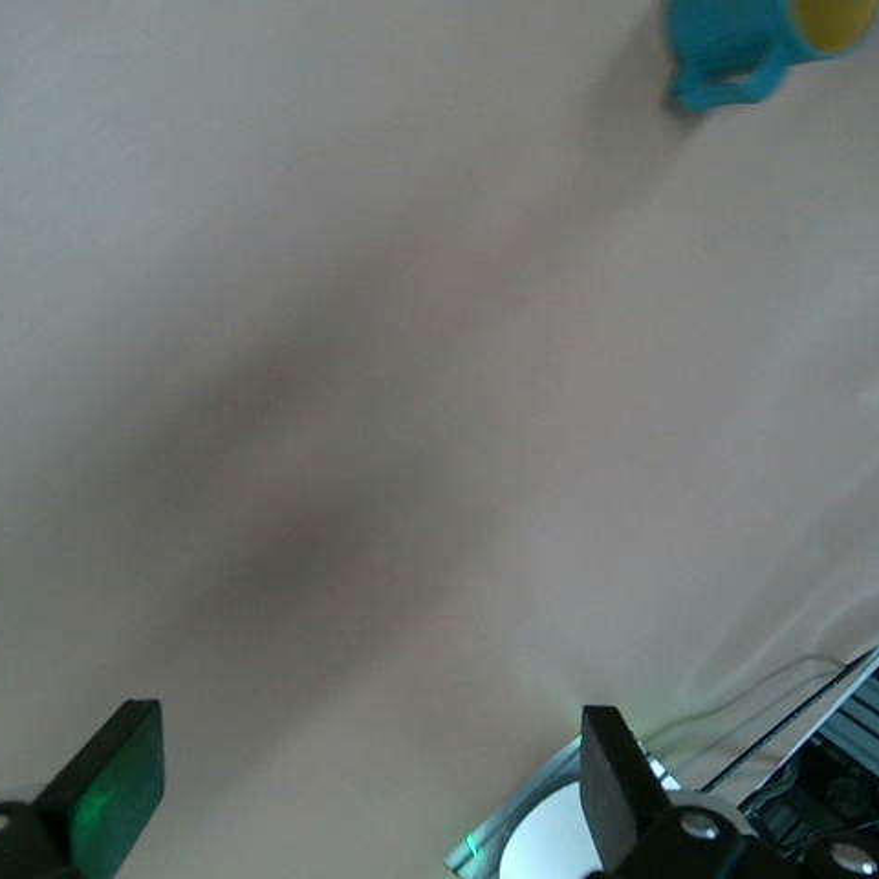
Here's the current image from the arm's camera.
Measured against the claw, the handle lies right.
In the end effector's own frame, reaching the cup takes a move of 20 cm right, 27 cm up and 27 cm forward.
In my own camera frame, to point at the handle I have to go up.
